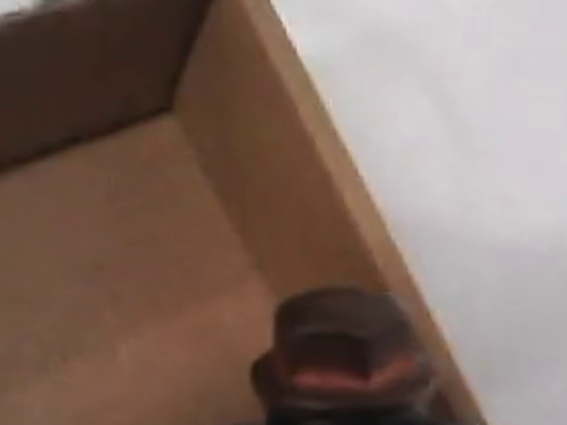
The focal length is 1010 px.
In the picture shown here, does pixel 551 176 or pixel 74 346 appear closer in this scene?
pixel 74 346

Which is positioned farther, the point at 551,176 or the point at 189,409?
the point at 551,176

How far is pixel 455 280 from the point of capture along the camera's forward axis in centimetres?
21.3

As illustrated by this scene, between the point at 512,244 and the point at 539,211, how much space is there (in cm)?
1.1

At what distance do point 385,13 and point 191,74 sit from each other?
0.200ft

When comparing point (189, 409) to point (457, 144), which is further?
point (457, 144)

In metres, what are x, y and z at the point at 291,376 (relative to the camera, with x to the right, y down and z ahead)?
(0.001, 0.017, 0.105)

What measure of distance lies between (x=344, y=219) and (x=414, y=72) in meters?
0.081

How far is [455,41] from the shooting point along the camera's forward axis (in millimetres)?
234

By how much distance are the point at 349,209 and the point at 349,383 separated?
5.6cm

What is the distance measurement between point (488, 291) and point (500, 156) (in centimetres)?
3.2

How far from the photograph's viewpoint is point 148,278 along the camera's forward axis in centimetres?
19.8

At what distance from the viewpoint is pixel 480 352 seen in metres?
0.209

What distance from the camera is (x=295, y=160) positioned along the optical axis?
167 mm

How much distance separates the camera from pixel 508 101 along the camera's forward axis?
0.232 meters

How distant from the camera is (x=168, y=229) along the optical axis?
0.204 meters

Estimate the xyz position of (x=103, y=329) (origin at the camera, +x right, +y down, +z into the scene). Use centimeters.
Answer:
(-3.4, 2.2, 19.4)

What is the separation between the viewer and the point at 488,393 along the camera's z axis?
20.6 cm

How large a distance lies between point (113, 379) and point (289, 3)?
93 millimetres

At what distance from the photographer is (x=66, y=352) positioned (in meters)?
0.191

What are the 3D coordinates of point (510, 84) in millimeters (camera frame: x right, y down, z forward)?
(53, -30, 233)
